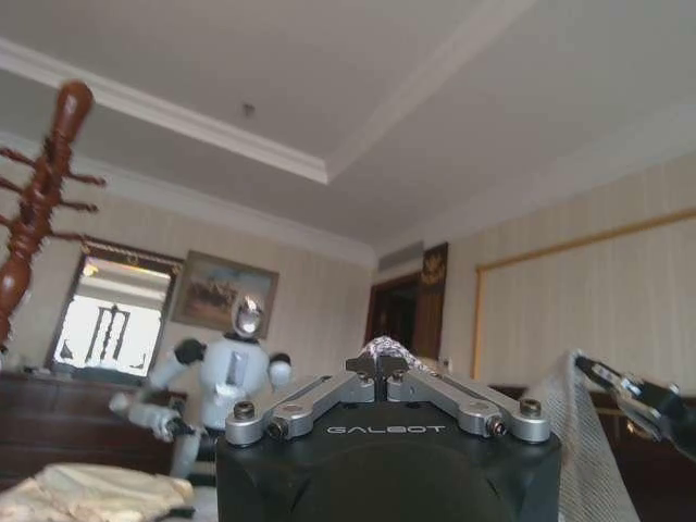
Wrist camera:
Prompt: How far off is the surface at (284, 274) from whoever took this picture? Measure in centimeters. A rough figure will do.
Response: 396 cm

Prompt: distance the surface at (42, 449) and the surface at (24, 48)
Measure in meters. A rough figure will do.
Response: 2.35 m

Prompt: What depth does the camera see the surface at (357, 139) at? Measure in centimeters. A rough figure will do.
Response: 277 cm

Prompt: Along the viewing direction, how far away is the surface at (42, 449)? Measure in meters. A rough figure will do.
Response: 2.57 m

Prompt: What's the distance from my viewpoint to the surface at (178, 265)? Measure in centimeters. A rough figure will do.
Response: 350 cm

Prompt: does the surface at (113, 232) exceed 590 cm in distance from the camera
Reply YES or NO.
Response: NO

